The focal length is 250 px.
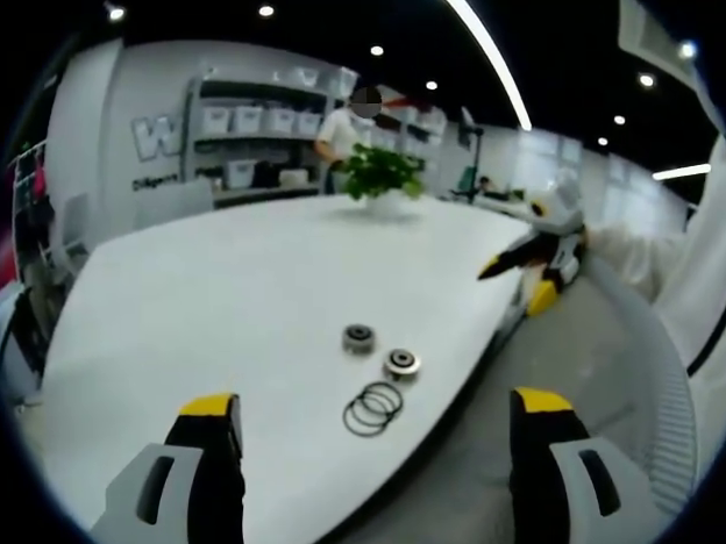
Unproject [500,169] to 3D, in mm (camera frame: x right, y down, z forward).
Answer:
(2812, -2152, 4209)

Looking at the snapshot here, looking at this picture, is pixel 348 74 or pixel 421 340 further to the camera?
pixel 348 74

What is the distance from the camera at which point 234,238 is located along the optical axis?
0.65 metres

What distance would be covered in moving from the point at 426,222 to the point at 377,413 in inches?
35.47

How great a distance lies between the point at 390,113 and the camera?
9.658ft

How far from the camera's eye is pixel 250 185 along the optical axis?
87.04 inches

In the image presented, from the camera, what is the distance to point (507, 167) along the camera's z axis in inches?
161.51

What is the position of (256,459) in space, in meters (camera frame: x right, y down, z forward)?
(-0.093, 0.159, 0.151)

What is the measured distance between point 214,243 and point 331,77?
2.63 meters

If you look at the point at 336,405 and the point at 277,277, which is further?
the point at 277,277

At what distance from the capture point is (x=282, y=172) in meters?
2.37

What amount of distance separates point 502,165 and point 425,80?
7.603 feet

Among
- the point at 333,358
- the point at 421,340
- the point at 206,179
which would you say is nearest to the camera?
the point at 333,358

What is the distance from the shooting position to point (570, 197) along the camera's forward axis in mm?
219

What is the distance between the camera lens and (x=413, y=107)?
3190 mm

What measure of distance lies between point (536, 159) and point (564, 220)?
203.87 inches

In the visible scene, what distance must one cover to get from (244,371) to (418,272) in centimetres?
40.3

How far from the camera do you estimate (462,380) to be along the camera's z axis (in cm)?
25.8

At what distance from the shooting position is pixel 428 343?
320 mm

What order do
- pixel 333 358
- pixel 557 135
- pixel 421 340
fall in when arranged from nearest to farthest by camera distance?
pixel 333 358, pixel 421 340, pixel 557 135

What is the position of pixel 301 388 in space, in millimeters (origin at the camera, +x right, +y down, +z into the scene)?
(-65, 123, 235)

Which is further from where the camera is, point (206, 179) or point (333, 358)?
point (206, 179)

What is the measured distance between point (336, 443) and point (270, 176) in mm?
2490
